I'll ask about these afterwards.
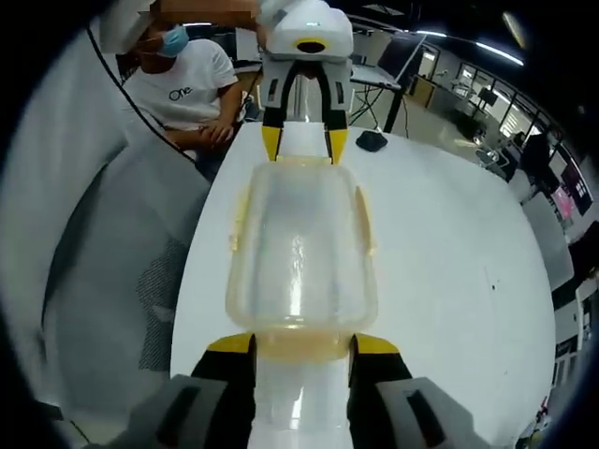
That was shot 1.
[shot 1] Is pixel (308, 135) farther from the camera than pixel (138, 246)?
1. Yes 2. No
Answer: 1
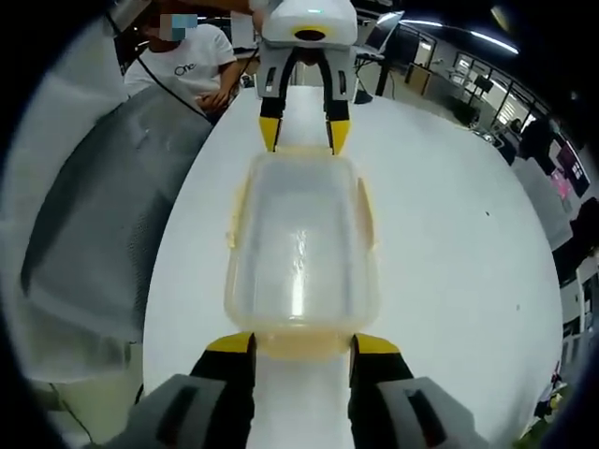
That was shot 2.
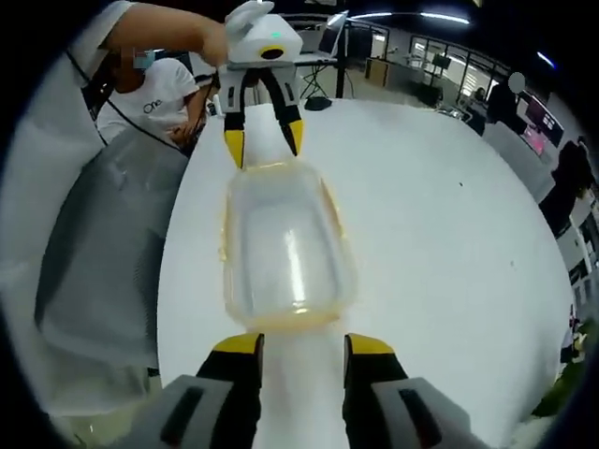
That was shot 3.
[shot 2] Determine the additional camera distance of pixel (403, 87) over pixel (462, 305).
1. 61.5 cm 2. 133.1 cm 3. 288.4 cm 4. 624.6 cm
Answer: 3
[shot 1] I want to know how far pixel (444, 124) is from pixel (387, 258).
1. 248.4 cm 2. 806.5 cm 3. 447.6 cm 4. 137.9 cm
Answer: 3
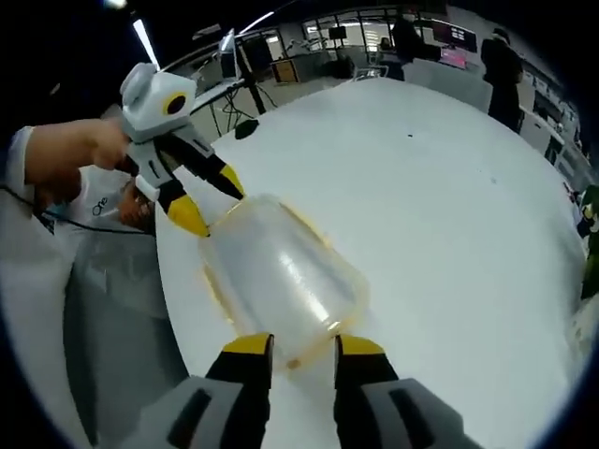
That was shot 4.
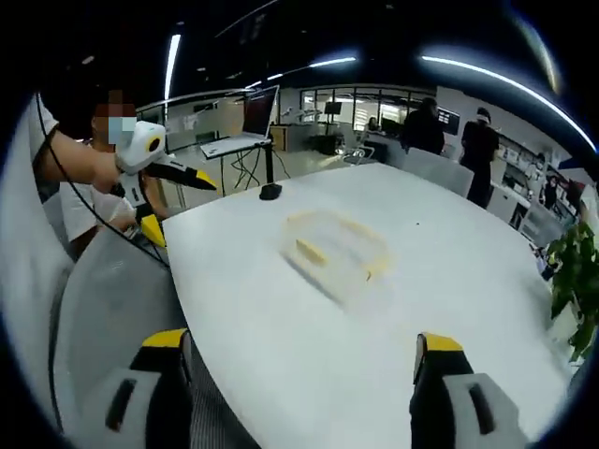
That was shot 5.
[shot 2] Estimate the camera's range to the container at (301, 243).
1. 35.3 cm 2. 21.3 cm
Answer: 2
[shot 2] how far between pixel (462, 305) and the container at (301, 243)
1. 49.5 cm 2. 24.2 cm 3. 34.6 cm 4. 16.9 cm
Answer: 2
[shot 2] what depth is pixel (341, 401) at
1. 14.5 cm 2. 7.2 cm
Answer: 1
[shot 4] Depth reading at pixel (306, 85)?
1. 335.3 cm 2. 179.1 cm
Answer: 1
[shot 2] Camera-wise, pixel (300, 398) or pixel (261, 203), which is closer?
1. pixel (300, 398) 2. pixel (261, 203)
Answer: 1
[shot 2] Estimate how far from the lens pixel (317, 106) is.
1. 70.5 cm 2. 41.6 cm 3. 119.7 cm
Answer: 2
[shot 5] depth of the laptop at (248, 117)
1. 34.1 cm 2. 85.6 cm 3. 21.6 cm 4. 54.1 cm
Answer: 2
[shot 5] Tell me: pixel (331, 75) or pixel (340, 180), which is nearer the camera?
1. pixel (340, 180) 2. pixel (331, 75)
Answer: 1
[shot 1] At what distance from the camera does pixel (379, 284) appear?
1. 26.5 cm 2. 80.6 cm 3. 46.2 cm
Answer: 1
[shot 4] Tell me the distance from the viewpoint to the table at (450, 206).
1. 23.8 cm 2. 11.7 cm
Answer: 1
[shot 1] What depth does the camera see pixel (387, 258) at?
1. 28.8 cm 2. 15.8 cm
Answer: 1
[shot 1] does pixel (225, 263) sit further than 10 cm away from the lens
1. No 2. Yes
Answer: 2
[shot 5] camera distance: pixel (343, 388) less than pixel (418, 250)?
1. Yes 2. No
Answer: 1
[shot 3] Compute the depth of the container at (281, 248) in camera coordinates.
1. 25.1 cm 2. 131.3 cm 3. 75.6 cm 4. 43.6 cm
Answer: 1
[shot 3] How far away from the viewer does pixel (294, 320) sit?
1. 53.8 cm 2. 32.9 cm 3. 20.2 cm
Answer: 3
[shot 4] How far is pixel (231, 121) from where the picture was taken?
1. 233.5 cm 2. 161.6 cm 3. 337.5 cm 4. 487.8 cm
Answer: 1
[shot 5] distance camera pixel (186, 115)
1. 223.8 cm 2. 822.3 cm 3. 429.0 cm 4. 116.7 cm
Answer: 3
